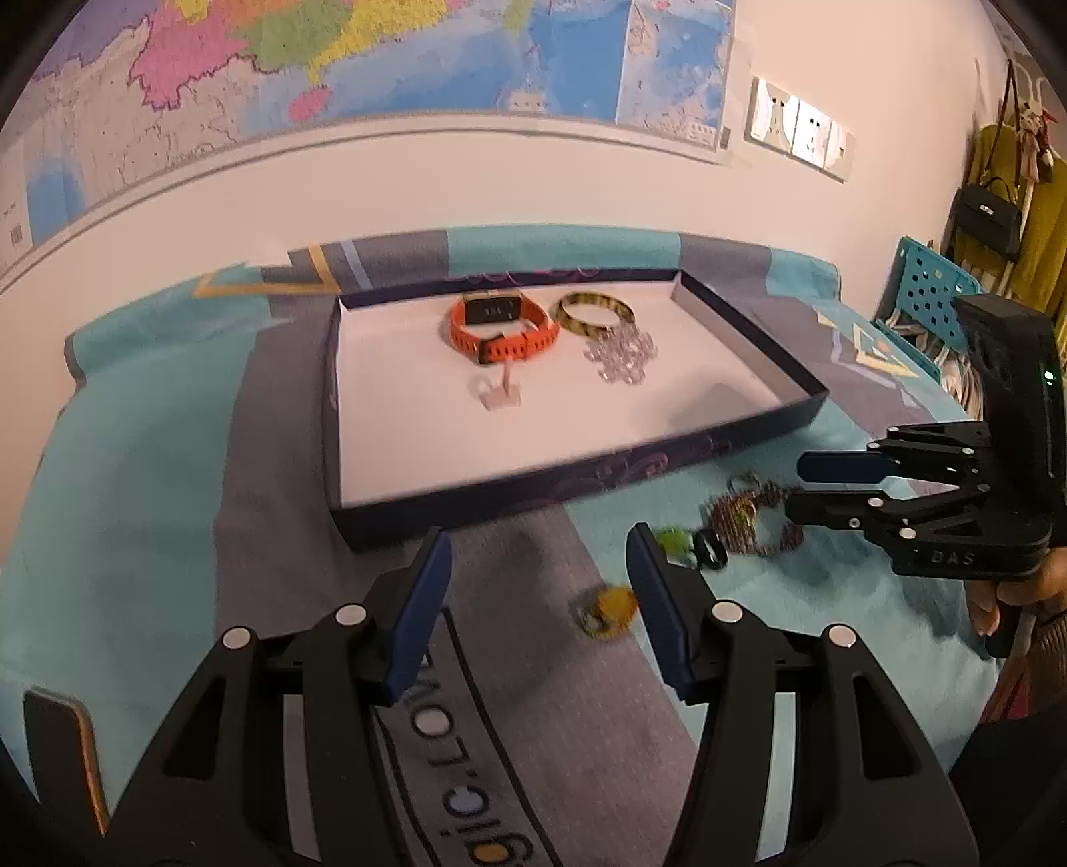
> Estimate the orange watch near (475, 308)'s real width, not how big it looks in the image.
Measured across, the orange watch near (475, 308) comes to 7.0 centimetres.
